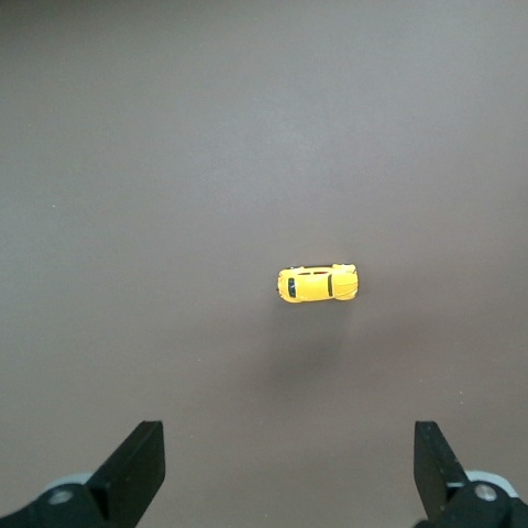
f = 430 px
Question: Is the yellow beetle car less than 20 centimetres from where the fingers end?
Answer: no

